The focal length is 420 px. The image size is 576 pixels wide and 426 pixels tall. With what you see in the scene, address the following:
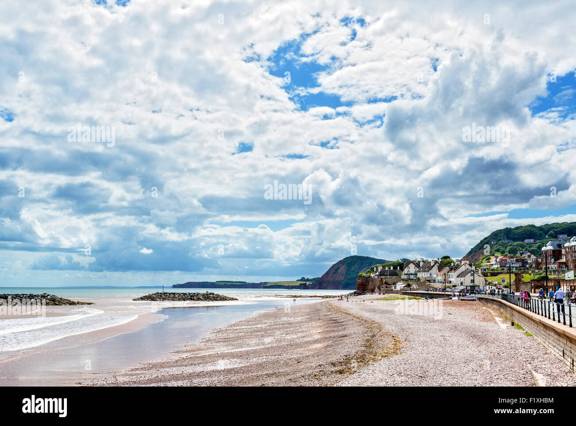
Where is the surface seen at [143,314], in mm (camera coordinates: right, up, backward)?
(-17130, -11999, -50000)

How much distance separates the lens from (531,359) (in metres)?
14.0

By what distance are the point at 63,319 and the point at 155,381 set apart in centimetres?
3201

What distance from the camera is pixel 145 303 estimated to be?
7650 centimetres

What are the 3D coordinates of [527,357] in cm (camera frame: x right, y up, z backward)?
(811, -492, -1429)

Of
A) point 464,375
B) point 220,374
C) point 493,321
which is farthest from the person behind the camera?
point 493,321

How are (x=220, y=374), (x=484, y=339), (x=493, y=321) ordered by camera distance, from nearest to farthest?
(x=220, y=374) → (x=484, y=339) → (x=493, y=321)

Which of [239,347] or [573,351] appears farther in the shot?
[239,347]

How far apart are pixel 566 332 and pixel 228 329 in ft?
78.2

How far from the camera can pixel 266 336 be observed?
26.6 meters

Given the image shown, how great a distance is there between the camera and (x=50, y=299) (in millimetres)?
74750

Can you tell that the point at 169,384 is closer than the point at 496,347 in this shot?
Yes

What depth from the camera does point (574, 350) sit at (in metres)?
12.2

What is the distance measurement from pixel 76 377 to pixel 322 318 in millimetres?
26896

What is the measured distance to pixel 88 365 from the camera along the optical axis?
17.5m

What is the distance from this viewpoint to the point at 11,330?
30203 millimetres

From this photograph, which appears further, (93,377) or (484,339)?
(484,339)

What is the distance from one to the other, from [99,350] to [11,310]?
40112mm

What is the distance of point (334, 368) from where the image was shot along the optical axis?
47.4ft

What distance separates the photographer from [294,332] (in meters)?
28.9

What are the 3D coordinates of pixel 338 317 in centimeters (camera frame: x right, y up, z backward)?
(462, -948, -3834)

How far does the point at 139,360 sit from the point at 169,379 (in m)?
4.98
